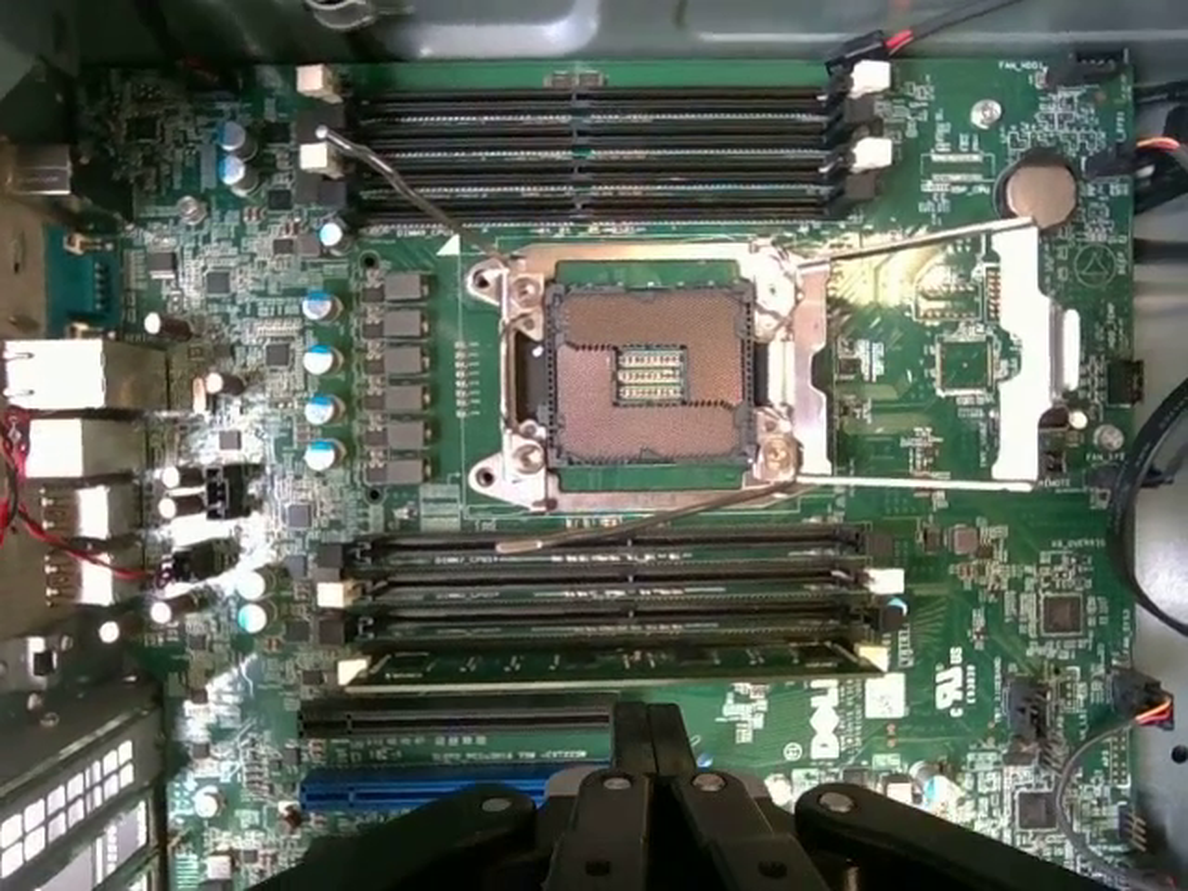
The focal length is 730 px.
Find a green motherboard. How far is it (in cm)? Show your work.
Position in the image: (929, 398)
Edge pixels: (260, 476), (1106, 456)
Apparent size = sqrt((1106 - 260)^2 + (476 - 456)^2) = 846 px
True size ≈ 24.7 cm
Depth = focal length * true size / apparent size = 730 * 24.7 / 846 = 21.3 cm
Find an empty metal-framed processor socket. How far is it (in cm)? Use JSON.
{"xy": [632, 372], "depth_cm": 21.0}
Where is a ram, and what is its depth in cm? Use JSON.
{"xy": [611, 659], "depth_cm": 19.6}
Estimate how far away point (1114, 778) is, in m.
0.21
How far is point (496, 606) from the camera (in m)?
0.21
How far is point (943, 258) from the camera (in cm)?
21.1
